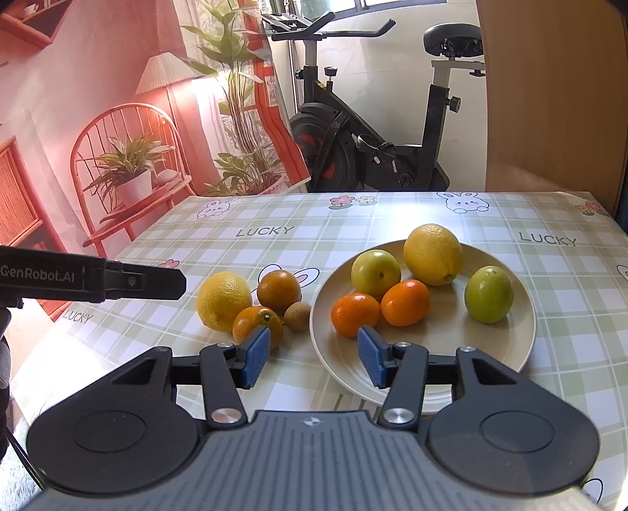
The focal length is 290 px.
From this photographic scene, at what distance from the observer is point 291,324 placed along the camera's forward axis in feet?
0.844

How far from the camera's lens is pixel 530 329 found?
0.583 ft

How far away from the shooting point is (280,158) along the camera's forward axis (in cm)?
120.1

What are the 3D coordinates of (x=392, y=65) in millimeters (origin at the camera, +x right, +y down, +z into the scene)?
(359, -866, 1068)

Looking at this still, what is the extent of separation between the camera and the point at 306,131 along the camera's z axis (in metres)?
1.222

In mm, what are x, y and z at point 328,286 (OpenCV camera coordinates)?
(15, 25, 273)

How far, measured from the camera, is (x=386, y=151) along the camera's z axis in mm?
853

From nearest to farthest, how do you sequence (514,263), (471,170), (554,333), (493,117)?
(554,333) < (514,263) < (493,117) < (471,170)

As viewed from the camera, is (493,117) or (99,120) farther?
(99,120)

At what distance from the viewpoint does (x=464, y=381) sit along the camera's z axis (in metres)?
0.065

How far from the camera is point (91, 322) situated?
331mm

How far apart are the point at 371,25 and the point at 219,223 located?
1155 mm

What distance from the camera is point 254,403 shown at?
0.695 feet

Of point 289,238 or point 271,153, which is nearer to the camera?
point 289,238

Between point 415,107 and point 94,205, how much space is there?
132.4 centimetres

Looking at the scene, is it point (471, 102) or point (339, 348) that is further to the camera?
point (471, 102)

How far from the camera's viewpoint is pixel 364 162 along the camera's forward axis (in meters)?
1.180

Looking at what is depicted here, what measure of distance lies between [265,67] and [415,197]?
0.964 meters

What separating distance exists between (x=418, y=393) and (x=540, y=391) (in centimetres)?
3.4

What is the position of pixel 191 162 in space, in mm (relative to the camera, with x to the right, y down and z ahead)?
(-436, -351, 960)

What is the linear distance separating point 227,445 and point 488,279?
0.735 ft

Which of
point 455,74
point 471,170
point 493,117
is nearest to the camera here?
point 493,117

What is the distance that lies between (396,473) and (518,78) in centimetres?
60.5
